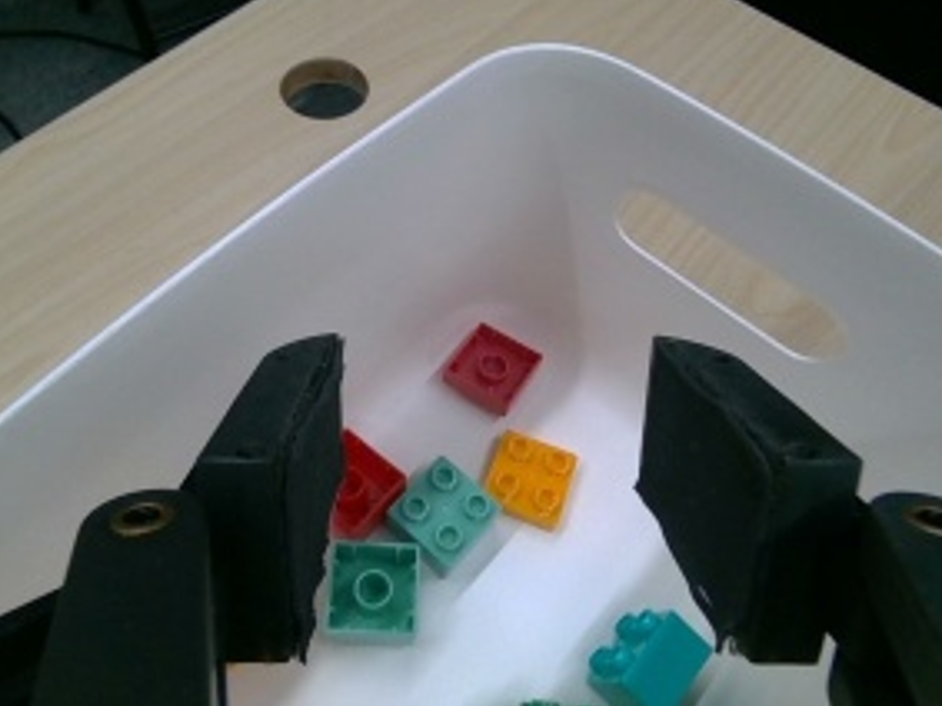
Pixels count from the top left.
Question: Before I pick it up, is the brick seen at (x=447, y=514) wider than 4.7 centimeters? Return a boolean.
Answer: false

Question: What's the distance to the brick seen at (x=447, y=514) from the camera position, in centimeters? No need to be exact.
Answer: It's roughly 27 centimeters from the lens.

